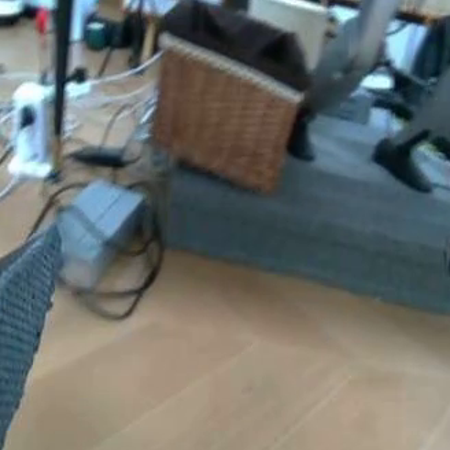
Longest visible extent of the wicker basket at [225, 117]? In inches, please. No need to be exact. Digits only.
11
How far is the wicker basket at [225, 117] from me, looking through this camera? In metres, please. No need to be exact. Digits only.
0.92
